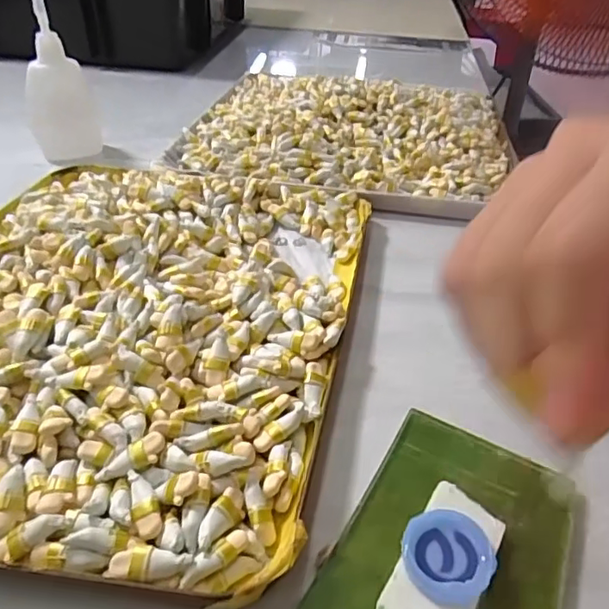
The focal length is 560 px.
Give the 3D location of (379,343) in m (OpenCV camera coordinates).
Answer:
(0.035, 0.017, 0.258)

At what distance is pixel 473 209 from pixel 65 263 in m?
0.230

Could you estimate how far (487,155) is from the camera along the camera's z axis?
39.9cm

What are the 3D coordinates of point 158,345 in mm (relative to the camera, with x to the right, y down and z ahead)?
(-54, 15, 221)

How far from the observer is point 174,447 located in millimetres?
191

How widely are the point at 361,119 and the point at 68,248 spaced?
0.805 ft

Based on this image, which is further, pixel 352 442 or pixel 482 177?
pixel 482 177

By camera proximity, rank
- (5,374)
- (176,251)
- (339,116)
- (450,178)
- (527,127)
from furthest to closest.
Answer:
1. (527,127)
2. (339,116)
3. (450,178)
4. (176,251)
5. (5,374)

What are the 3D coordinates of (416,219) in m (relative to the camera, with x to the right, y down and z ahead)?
(0.071, -0.055, 0.347)

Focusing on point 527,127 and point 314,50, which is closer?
point 314,50

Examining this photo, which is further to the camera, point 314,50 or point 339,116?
point 314,50

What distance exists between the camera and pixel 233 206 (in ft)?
1.048

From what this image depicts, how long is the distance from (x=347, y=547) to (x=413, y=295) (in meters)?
0.138

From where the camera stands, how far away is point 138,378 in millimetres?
213

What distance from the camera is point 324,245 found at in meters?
0.311

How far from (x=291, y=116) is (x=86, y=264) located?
210 mm

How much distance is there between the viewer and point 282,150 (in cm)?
37.3

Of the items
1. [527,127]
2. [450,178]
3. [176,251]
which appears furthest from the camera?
[527,127]

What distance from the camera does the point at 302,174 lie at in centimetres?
36.0

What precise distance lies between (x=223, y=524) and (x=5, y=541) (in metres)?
0.061

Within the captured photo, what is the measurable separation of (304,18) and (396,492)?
0.768m

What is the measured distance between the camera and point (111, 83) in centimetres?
54.0

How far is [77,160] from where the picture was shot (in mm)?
409
